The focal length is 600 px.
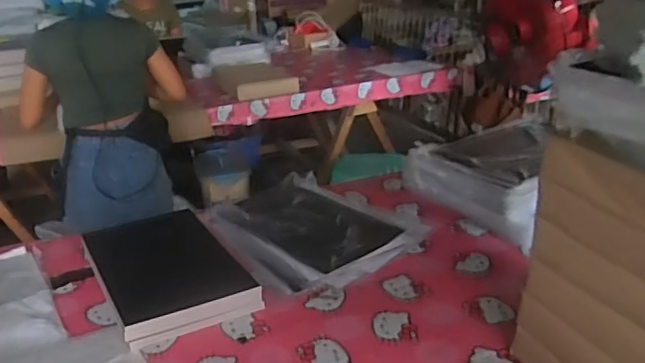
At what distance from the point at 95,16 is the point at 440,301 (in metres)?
1.357

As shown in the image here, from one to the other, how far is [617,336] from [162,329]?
69.7 cm

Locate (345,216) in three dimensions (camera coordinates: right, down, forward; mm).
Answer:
(47, 81, 1413)

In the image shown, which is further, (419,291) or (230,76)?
(230,76)

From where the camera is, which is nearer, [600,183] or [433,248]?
[600,183]

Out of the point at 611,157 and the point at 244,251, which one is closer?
the point at 611,157

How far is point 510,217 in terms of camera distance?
1.326m

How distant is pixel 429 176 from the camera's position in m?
1.524

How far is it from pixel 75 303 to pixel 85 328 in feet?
0.284

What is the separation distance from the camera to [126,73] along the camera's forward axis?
6.451 feet

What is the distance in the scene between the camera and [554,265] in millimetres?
888

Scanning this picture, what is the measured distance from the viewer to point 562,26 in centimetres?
205.5

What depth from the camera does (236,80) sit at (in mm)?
2711

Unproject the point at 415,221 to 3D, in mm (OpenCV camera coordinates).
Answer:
(201, 90, 1401)

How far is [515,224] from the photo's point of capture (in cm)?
131.8

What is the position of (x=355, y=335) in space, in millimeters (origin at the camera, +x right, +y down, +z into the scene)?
(52, 267, 1063)

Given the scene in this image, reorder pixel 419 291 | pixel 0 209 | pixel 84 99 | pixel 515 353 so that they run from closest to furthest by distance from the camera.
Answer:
pixel 515 353 < pixel 419 291 < pixel 84 99 < pixel 0 209

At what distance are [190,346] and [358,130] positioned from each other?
204.4 cm

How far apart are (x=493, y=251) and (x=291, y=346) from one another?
21.26 inches

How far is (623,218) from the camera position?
77.7 centimetres

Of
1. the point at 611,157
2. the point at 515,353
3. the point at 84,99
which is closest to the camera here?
the point at 611,157

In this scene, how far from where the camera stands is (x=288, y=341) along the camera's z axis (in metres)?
1.036

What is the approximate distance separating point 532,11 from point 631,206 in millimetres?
1500
